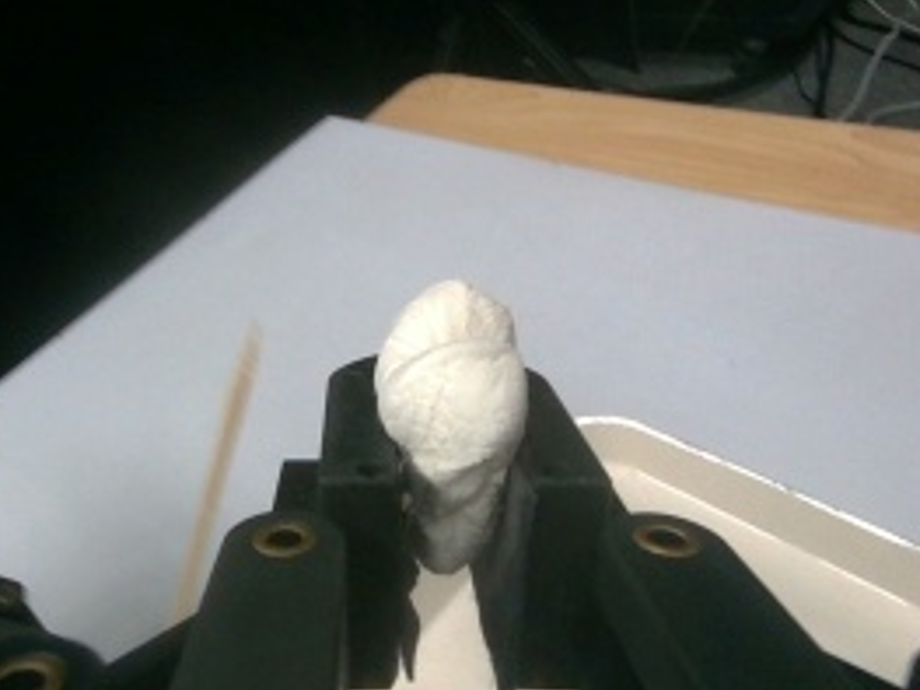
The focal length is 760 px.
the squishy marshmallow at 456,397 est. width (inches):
0.6
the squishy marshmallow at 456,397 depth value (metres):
0.081
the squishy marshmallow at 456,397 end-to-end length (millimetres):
35
